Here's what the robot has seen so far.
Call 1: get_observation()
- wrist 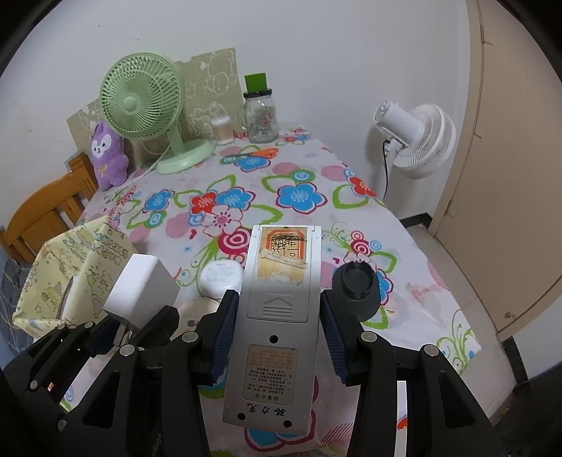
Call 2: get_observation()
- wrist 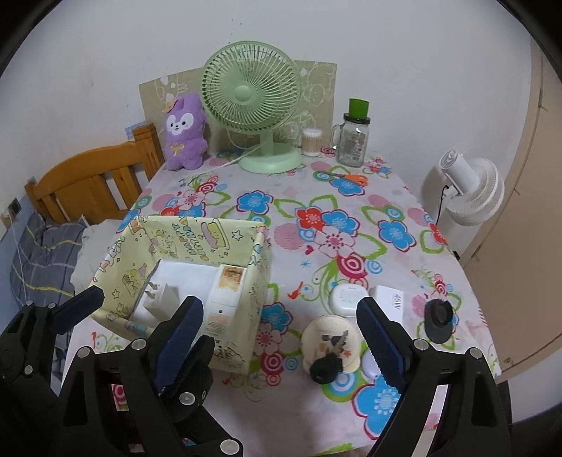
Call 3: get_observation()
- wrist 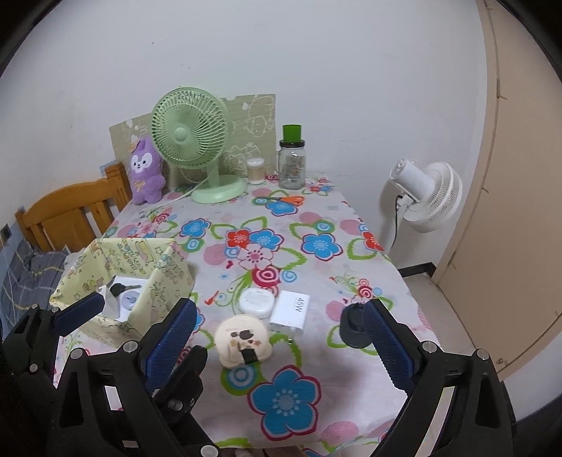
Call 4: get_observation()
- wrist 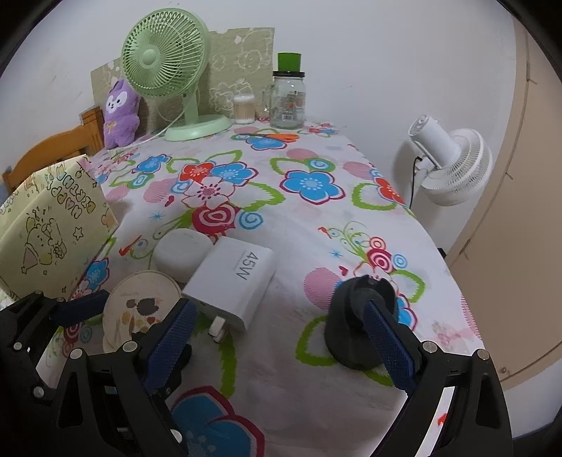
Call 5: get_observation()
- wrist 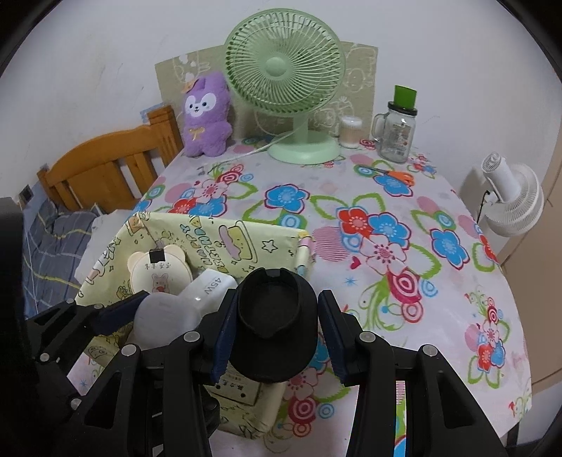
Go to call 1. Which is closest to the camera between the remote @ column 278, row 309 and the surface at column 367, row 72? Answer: remote @ column 278, row 309
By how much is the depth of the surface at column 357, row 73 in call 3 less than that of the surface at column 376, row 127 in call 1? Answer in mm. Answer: 161
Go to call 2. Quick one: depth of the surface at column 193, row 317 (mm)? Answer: 96
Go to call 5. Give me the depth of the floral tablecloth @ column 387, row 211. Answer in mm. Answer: 327
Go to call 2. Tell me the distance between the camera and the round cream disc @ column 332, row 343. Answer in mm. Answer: 231
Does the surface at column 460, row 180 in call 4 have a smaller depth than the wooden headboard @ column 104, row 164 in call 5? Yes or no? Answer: yes
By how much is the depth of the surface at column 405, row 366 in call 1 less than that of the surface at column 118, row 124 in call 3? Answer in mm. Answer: 455
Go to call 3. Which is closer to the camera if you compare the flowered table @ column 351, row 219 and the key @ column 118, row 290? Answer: key
